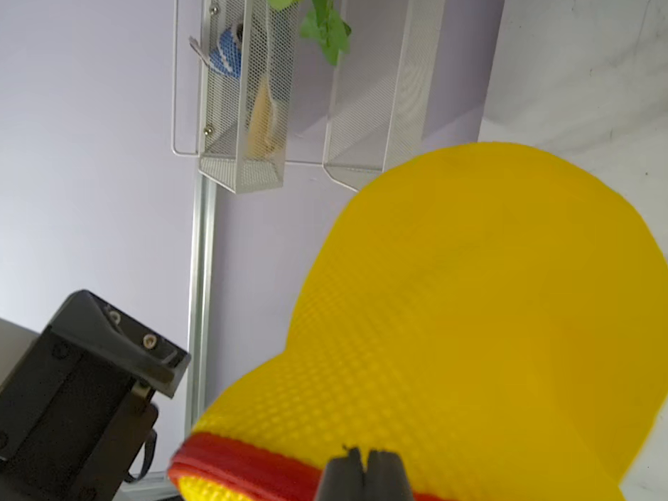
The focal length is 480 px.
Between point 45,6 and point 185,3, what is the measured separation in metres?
0.158

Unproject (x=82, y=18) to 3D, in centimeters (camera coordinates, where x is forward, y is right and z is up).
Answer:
(57.3, -30.1, 26.2)

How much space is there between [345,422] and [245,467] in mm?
25

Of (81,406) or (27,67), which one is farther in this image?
(27,67)

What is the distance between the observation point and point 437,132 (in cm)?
71.7

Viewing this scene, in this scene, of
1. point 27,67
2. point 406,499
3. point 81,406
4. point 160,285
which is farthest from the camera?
point 160,285

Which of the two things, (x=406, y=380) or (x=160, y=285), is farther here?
(x=160, y=285)

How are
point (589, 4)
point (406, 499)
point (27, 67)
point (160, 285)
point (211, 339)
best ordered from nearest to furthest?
point (406, 499), point (589, 4), point (27, 67), point (160, 285), point (211, 339)

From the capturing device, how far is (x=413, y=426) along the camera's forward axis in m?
0.120

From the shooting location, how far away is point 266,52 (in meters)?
0.501

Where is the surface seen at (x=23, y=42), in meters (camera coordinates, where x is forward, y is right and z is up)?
(0.572, -0.369, 0.233)

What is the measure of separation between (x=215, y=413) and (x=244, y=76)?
1.364 ft

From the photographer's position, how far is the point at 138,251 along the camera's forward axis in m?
0.704

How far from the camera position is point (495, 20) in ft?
2.203

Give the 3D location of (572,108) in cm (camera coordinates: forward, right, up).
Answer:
(50.9, 26.7, 14.9)

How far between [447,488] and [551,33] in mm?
569

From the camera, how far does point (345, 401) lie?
0.407 ft

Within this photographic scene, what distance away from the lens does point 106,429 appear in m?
0.240

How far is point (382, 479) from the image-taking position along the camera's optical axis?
0.285 ft

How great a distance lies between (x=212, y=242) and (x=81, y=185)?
186 mm

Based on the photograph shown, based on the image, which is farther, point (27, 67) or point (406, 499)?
point (27, 67)

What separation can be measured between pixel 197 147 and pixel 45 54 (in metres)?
0.200

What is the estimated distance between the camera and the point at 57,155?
631 millimetres
